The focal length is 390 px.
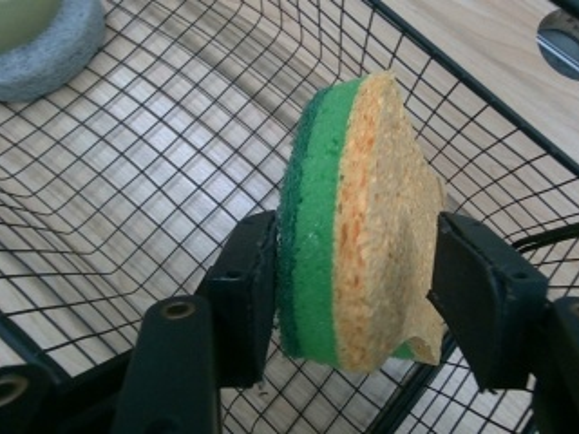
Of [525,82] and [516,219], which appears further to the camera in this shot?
[525,82]

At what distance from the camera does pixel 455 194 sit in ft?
0.634

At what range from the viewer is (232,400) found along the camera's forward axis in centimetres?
17.1

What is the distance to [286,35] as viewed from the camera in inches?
8.40

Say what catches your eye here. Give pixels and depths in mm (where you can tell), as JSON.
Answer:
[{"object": "sponge", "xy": [357, 225]}, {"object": "basket", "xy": [167, 181], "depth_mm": 193}]

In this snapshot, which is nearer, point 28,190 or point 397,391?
point 397,391

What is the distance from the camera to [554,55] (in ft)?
0.730

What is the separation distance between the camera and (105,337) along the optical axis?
0.178 m

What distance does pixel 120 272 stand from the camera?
0.602 ft

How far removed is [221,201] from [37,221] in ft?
0.276

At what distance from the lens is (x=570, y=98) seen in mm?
209

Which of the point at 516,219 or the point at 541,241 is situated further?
the point at 516,219

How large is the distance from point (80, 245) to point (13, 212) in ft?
0.117

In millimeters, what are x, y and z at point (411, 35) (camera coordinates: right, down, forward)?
(41, -61, 128)

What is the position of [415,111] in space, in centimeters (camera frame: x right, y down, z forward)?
(6.6, -5.6, 20.2)

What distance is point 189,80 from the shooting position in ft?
0.674

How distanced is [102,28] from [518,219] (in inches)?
9.15

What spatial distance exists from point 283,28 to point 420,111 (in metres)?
0.087
